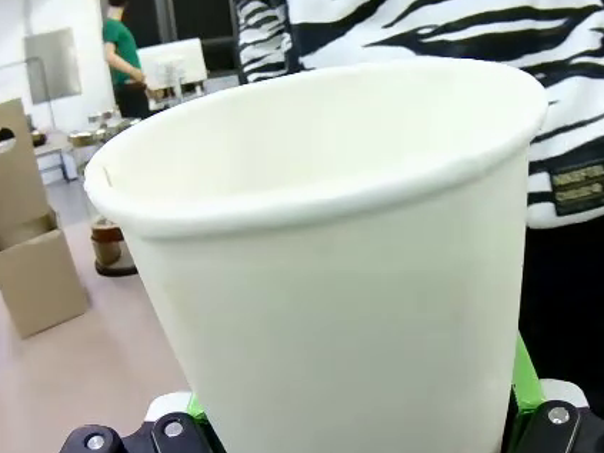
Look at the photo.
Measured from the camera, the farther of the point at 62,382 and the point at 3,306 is the point at 3,306.
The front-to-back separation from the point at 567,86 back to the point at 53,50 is 204.0 inches.
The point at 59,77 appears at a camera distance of 219.4 inches.
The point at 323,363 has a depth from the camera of 3.2 inches.
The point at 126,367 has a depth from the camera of 15.6 inches.
